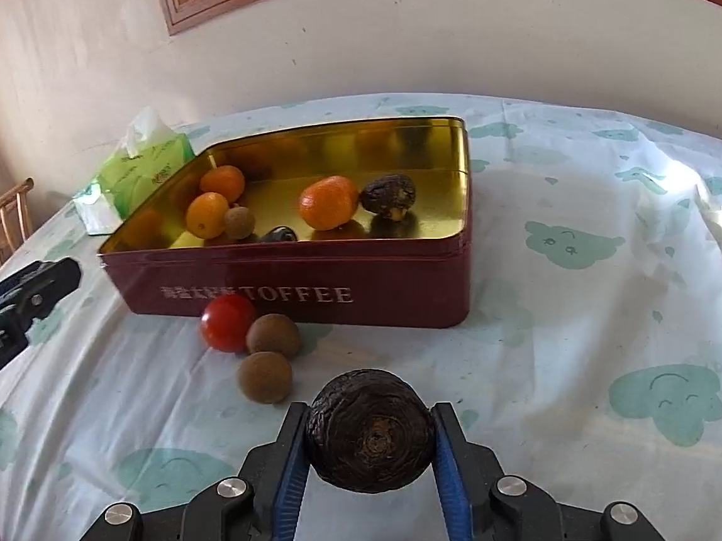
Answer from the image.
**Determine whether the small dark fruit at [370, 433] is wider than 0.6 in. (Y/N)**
Y.

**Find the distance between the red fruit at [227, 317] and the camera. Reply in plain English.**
The scene depth at the red fruit at [227, 317] is 7.2 in.

